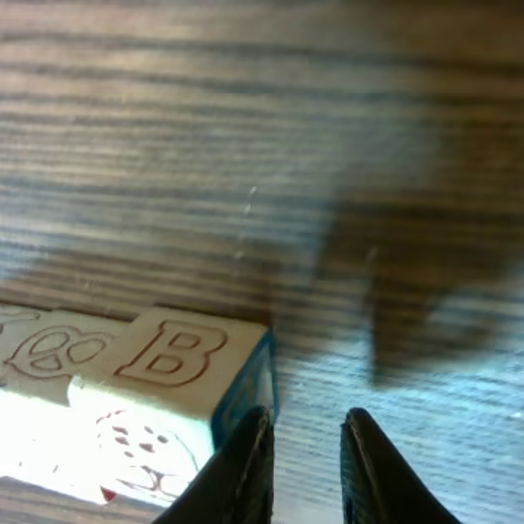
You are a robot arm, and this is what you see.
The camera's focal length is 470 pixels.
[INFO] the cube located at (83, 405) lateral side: left
